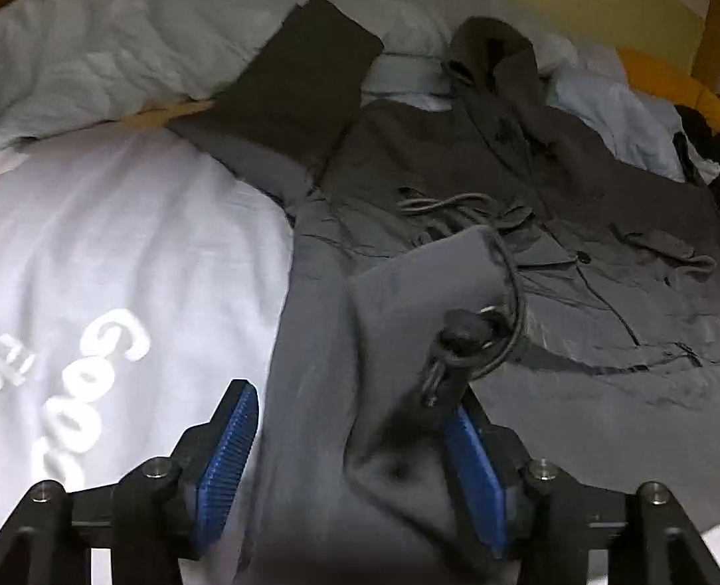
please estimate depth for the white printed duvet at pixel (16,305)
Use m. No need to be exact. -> Maybe 0.16 m.
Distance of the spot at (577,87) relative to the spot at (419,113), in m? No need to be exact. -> They're about 0.38 m apart.
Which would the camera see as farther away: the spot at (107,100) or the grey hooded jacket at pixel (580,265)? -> The spot at (107,100) is the farther one.
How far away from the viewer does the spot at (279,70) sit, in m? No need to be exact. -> Estimated at 0.46 m.
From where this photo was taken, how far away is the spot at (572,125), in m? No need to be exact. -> Its depth is about 0.50 m.
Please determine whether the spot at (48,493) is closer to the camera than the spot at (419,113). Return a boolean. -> True
